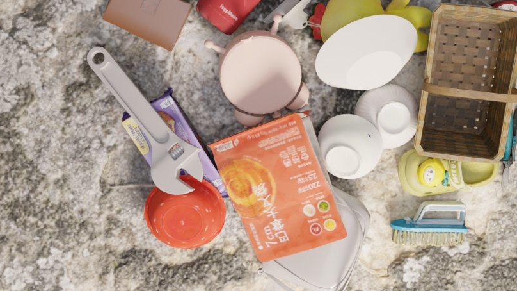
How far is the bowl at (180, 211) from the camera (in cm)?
94.3
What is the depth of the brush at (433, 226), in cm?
105.3
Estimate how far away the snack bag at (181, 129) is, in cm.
97.1
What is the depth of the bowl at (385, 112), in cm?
101.4
